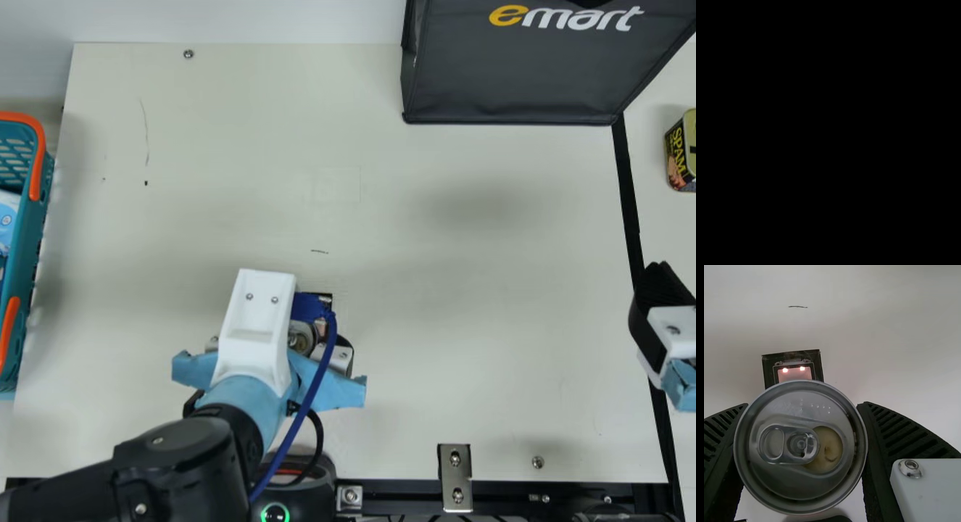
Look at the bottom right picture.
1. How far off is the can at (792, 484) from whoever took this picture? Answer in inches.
approx. 3.5 in
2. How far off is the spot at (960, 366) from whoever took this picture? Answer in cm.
approx. 28.2 cm
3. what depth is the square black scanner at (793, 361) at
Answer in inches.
approx. 9.8 in
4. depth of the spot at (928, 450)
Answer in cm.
approx. 8.2 cm
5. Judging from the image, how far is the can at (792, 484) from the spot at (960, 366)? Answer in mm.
approx. 279 mm
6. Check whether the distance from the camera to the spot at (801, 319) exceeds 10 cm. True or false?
true
